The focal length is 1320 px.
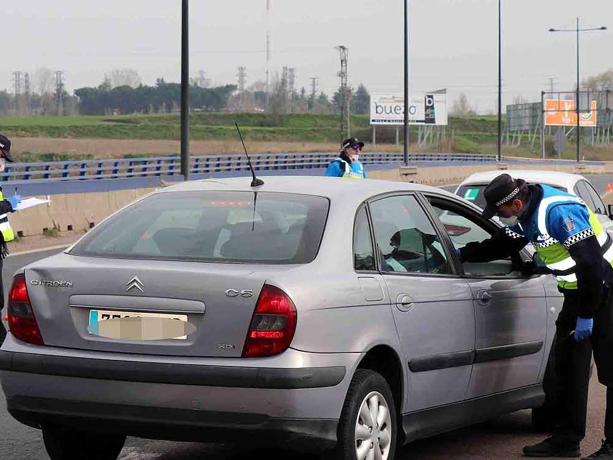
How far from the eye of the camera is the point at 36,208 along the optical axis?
2465 centimetres

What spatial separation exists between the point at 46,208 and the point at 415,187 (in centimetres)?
1914

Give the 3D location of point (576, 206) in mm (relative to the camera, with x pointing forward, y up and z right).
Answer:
(6699, 117, 1361)

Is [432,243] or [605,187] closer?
[432,243]

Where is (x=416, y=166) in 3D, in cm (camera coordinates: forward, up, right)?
(6354, 306, 525)

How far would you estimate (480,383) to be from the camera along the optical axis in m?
6.80

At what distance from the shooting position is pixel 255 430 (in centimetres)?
547

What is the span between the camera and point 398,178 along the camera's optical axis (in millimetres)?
53349

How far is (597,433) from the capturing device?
7636 mm

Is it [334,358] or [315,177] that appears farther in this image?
[315,177]

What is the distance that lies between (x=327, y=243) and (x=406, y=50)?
43074 mm

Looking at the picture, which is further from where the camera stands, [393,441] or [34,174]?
[34,174]

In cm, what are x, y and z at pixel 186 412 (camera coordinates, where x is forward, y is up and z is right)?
(548, -75, -50)

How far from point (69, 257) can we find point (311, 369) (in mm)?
1310

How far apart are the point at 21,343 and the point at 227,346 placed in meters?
1.03

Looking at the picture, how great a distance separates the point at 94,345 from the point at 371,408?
49.3 inches

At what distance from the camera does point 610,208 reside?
47.5ft

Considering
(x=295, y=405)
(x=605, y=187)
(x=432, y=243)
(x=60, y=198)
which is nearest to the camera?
(x=295, y=405)

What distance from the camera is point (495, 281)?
6.98 meters

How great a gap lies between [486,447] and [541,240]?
4.11ft

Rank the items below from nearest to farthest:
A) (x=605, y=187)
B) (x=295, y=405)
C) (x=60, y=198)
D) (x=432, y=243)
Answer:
1. (x=295, y=405)
2. (x=432, y=243)
3. (x=60, y=198)
4. (x=605, y=187)

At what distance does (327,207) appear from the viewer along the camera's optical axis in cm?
611

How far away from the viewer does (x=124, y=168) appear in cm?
4227
